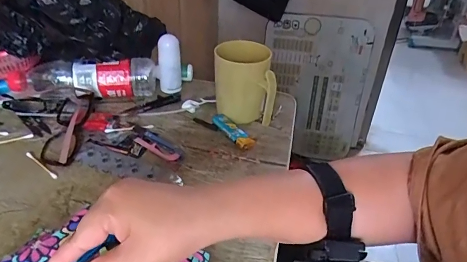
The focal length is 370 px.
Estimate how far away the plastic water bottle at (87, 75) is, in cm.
59.2
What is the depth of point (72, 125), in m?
0.507
